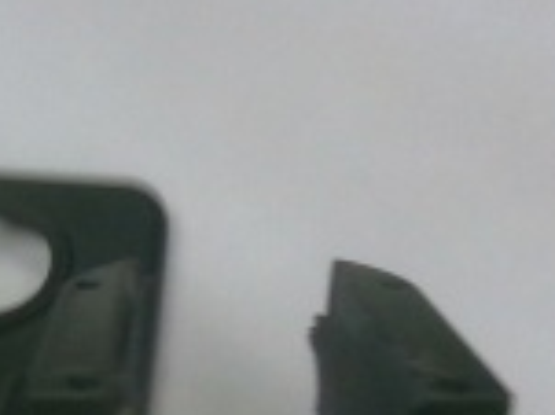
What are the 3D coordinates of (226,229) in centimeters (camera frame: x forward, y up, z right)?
(22.2, -0.6, -1.5)

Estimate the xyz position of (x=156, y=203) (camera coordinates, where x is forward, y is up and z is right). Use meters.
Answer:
(0.219, 0.001, -0.034)

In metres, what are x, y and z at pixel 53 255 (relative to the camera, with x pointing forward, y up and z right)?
(0.205, -0.012, -0.059)

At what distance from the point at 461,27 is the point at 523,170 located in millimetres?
64

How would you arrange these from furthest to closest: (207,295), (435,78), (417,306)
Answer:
1. (435,78)
2. (207,295)
3. (417,306)

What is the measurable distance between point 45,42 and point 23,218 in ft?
0.259

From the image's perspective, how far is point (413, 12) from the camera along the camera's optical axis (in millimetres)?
290

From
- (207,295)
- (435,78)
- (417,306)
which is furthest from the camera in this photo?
(435,78)

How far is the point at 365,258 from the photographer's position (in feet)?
0.726

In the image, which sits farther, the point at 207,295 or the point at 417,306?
the point at 207,295

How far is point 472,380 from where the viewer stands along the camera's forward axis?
0.079 metres

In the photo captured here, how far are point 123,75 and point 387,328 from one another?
0.620 ft

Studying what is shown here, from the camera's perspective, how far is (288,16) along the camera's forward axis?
28.3 centimetres

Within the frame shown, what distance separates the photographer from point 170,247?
0.217 metres

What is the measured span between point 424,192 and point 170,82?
86mm

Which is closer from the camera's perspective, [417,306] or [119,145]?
[417,306]

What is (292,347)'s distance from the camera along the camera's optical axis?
20.1cm

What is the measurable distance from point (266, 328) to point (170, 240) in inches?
1.46

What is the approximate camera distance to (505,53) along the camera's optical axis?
28.1 cm

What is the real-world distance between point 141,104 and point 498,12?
12.8cm

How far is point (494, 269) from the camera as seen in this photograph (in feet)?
0.733

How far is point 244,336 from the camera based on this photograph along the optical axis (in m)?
0.202
